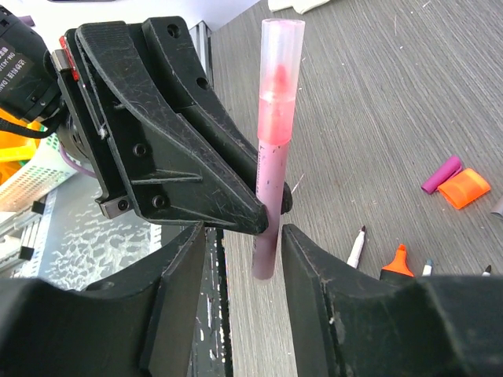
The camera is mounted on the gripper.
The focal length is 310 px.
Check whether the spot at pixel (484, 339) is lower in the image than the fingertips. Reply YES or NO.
YES
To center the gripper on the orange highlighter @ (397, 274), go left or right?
right
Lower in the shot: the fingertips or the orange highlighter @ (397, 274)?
the orange highlighter @ (397, 274)
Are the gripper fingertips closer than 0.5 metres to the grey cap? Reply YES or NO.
YES
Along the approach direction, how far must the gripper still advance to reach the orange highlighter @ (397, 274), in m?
0.037
